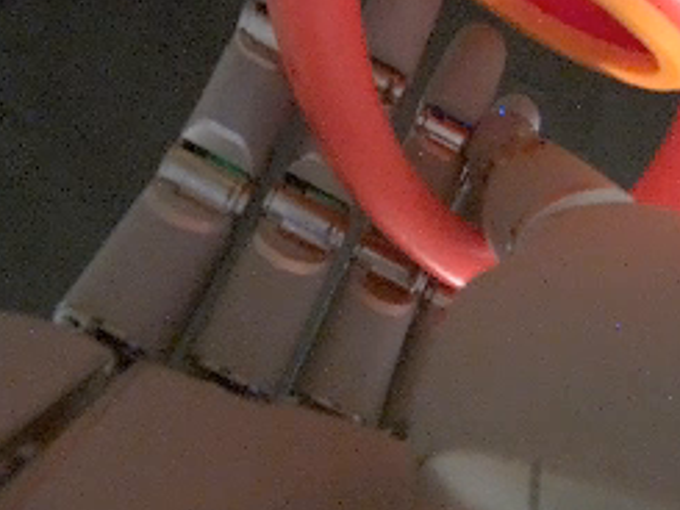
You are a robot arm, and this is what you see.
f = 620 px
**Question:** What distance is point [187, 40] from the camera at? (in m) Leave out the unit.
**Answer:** 0.578

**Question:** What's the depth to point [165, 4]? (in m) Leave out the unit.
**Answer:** 0.572

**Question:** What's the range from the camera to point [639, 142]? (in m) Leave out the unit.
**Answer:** 0.568

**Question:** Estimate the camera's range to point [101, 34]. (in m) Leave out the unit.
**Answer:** 0.581

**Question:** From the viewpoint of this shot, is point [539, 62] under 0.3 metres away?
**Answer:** No.

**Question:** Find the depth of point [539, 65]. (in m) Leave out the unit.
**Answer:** 0.561

